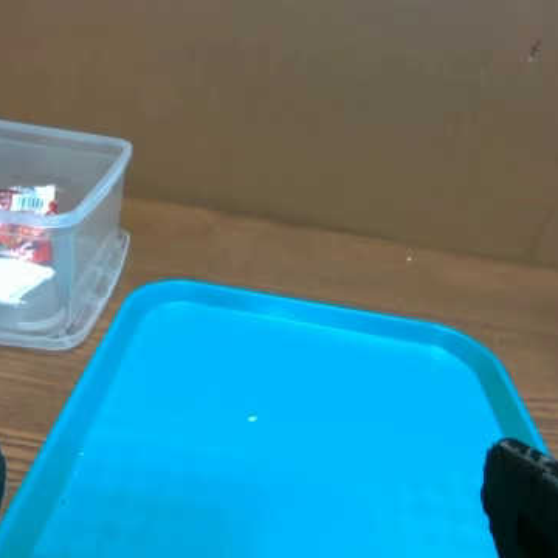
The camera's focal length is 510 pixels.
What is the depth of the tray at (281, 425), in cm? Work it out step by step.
True size ≈ 30.9 cm
Edges: (59, 419), (527, 417)
Apparent size = √((527 − 59)² + (419 − 417)²) = 468 px
Distance from the camera = focal length × true size / apparent size = 510 × 30.9 / 468 = 33.7 cm
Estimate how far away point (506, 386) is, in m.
0.374
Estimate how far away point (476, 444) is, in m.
0.339
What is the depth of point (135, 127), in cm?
57.0
